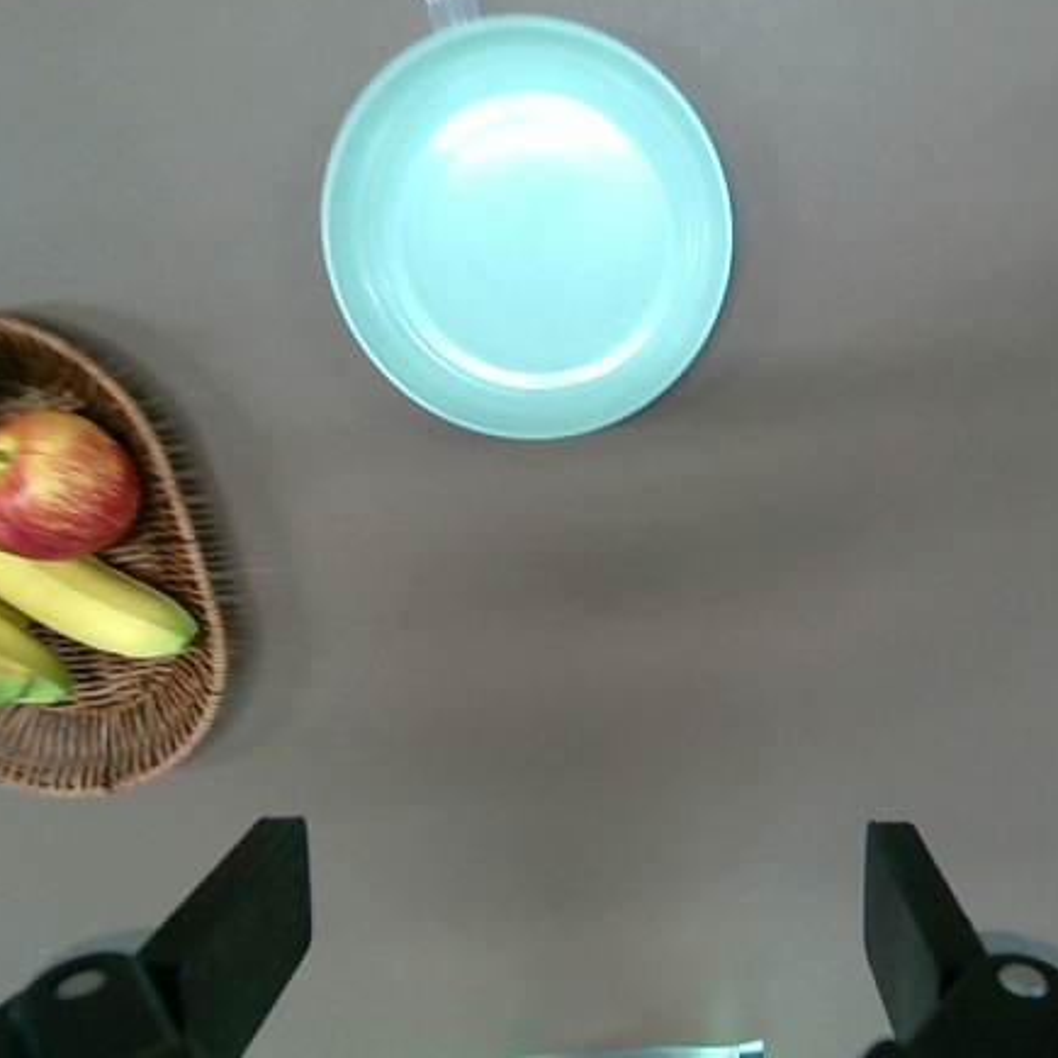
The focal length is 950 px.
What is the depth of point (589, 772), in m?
0.564
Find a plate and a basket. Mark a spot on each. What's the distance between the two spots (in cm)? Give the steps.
Plate: pixel (531, 224), depth ≈ 46.8 cm
Basket: pixel (137, 716), depth ≈ 54.0 cm
Offset in the image plane ≈ 35.4 cm
Depth offset = 54.0 - 46.8 = 7.2 cm
Total distance = √(offset in the image plane² + depth offset²) = √(35.4² + 7.2²) = 36.1 cm
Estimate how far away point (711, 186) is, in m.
0.449
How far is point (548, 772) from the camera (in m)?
0.564
